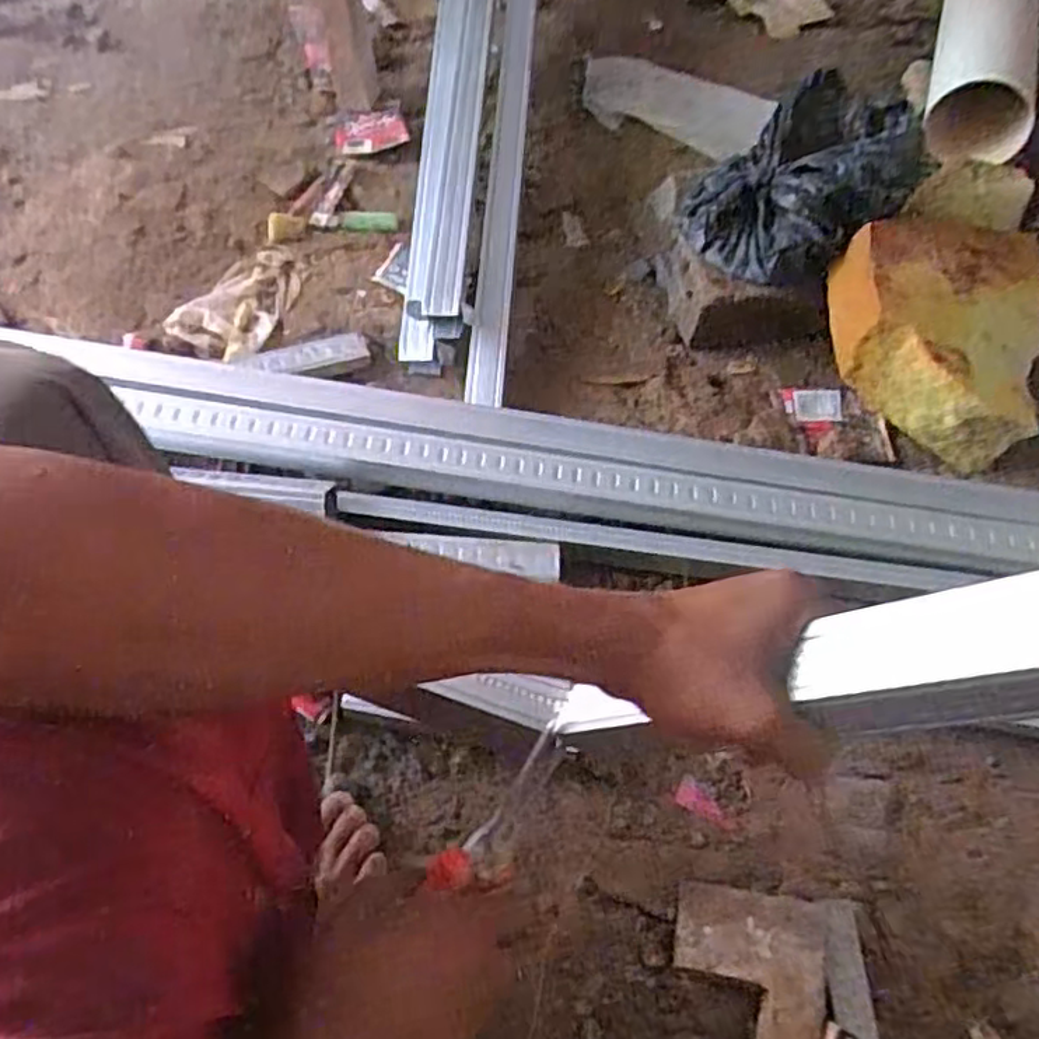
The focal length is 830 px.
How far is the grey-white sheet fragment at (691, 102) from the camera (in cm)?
110.4
